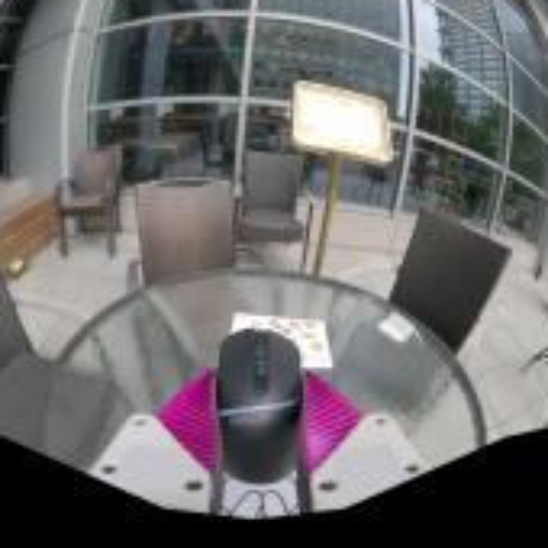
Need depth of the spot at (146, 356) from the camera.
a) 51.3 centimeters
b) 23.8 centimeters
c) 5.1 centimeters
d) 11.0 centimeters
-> a
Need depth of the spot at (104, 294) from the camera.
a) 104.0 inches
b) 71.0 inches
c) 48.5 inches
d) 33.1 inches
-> b
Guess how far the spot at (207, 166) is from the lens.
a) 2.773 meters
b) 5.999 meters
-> a
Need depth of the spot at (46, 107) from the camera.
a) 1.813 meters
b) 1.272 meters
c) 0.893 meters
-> a
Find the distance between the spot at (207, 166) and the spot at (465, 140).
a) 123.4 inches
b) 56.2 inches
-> a
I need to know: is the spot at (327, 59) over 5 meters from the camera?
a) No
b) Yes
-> a
